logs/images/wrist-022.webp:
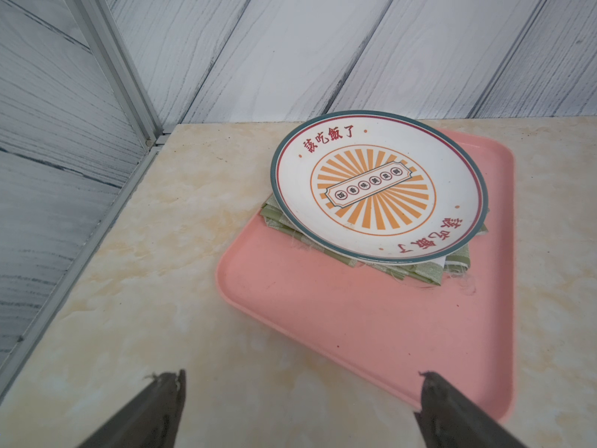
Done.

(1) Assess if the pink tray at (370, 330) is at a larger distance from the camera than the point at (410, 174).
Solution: no
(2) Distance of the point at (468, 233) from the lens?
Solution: 207 mm
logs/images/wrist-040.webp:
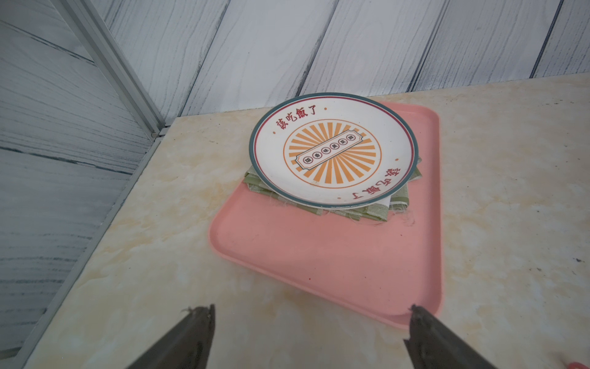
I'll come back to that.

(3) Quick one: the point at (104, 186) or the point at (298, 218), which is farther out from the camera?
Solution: the point at (104, 186)
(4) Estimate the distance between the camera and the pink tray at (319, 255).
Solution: 196 mm
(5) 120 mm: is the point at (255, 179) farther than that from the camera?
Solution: yes
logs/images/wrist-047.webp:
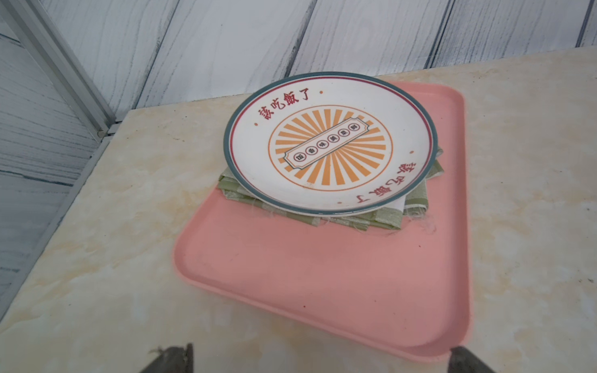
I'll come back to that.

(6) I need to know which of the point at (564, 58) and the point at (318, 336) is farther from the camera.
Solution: the point at (564, 58)
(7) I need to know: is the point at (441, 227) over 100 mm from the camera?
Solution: yes
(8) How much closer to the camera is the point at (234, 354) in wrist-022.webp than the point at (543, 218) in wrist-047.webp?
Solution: 34 mm
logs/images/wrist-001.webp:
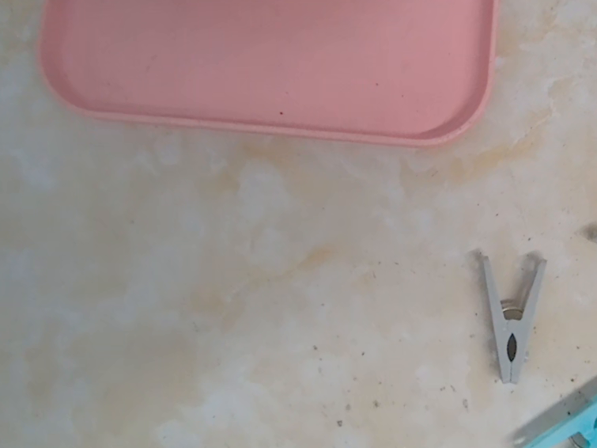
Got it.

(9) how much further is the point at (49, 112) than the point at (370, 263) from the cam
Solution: 62 mm
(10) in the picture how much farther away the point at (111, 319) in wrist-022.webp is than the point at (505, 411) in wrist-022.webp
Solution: 49 mm
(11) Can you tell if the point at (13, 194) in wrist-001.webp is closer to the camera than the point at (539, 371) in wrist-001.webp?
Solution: no
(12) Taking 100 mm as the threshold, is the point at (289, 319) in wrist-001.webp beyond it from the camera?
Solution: yes
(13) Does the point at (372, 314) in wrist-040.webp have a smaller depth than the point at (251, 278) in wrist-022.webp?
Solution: yes
